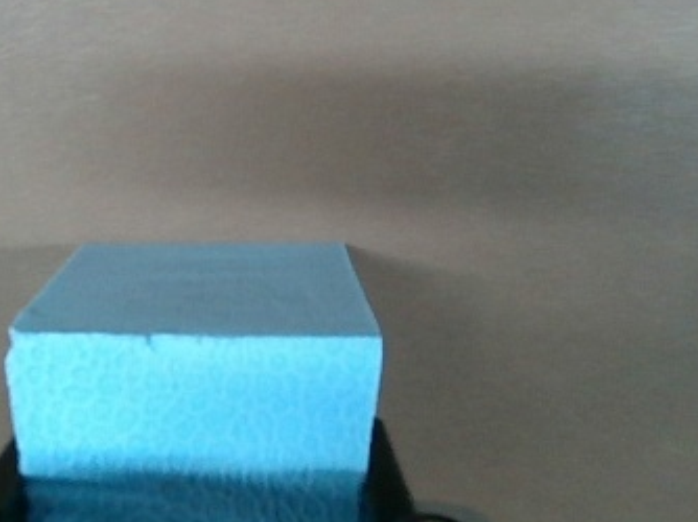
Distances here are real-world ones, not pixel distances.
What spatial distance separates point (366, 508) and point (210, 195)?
77mm

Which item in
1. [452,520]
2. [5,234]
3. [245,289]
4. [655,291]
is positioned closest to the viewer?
[452,520]

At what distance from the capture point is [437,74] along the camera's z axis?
0.586 ft

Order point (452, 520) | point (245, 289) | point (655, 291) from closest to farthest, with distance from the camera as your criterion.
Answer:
point (452, 520) < point (245, 289) < point (655, 291)

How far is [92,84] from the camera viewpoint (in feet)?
0.556

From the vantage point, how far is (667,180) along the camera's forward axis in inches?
7.57

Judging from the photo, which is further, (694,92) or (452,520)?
(694,92)

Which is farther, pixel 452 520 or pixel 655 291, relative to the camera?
pixel 655 291

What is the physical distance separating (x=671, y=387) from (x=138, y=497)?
0.433 feet

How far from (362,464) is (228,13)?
96 mm

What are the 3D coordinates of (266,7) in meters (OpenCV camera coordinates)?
(-0.018, -0.055, 0.170)

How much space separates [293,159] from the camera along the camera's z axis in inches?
7.07

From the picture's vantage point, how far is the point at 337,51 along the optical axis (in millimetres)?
175

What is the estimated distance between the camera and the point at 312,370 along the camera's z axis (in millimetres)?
133

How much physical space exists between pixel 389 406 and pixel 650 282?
6.7 centimetres

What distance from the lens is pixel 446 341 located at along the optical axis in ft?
0.643

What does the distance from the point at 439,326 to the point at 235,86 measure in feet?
0.240

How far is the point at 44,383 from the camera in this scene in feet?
0.422

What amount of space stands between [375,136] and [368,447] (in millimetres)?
72

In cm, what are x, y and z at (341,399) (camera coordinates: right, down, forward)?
(-0.2, 2.2, 13.6)

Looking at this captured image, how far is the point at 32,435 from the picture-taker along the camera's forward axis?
0.131 m

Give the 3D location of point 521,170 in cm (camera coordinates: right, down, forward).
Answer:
(3.8, -2.1, 18.7)

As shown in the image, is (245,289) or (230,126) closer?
(245,289)
